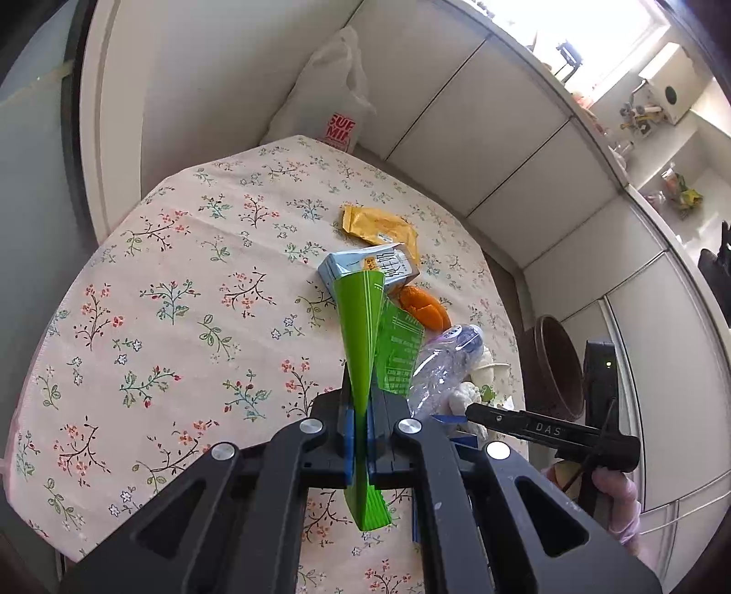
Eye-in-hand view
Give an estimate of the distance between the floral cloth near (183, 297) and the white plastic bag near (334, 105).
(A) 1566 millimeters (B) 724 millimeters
(B)
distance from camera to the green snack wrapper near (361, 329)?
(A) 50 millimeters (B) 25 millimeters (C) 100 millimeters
(C)
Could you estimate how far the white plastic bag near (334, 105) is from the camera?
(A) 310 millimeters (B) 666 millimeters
(B)
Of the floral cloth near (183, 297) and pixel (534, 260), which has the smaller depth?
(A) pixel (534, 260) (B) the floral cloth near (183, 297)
(B)
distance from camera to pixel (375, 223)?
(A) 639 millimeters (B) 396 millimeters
(B)
